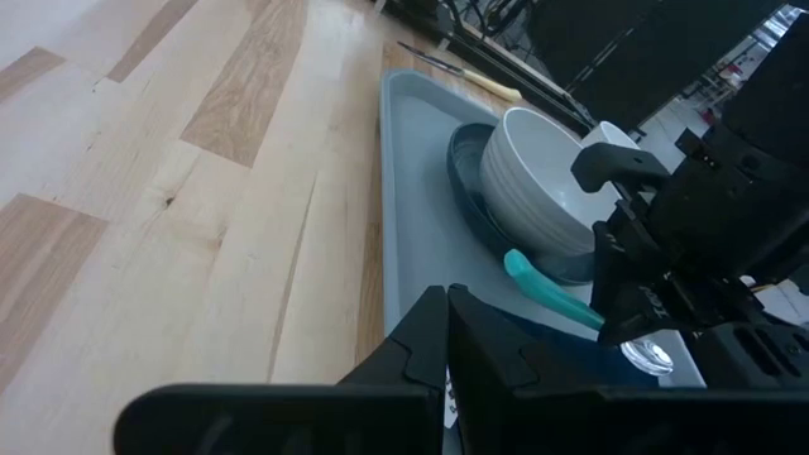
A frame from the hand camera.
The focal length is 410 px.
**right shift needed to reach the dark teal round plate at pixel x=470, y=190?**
yes

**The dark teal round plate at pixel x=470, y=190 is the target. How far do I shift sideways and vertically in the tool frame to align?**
Right 4.8 cm and down 4.3 cm.

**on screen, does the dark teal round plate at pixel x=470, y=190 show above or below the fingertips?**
Above.

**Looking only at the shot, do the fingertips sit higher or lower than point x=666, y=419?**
Higher.

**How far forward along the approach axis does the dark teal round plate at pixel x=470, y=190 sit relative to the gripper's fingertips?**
Approx. 26.8 cm.

